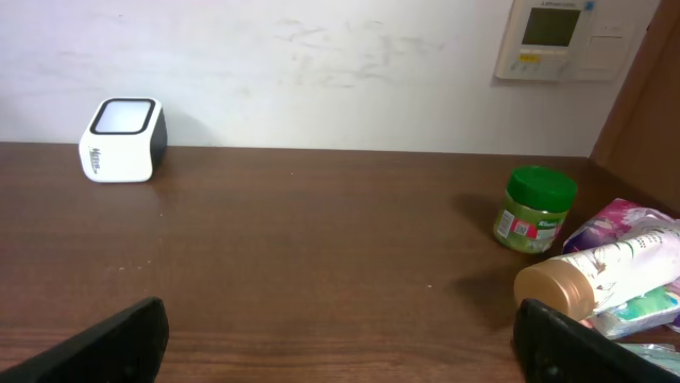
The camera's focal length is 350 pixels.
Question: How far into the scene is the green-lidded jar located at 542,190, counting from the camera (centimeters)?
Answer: About 35.1 cm from the camera.

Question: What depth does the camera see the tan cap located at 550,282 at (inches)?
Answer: 9.6 in or so.

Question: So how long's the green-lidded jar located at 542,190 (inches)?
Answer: I'd say 3.8 in.

